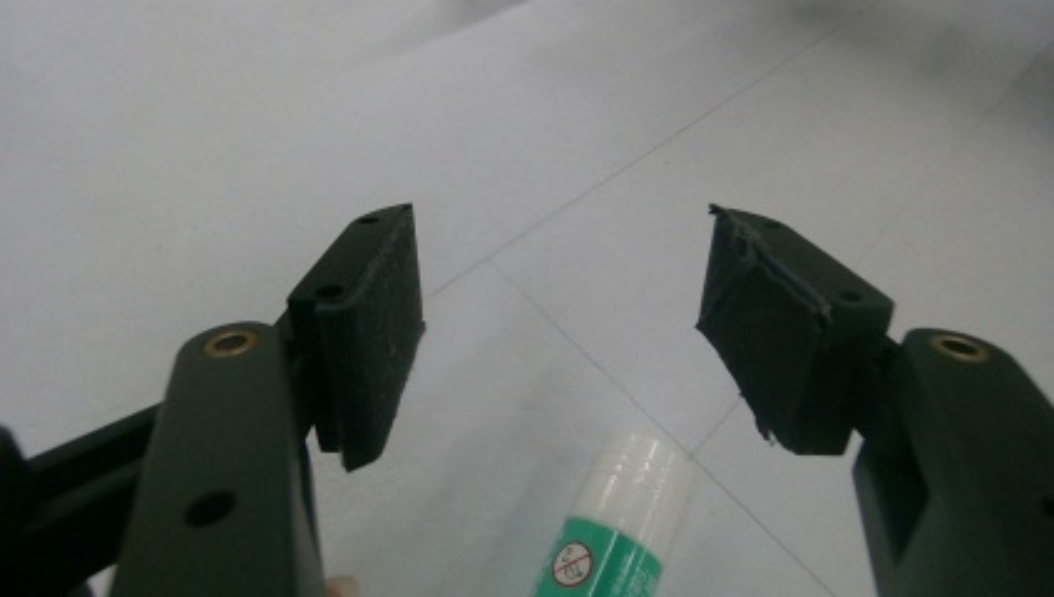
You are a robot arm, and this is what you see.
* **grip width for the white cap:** 0.023 m
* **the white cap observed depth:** 0.128 m
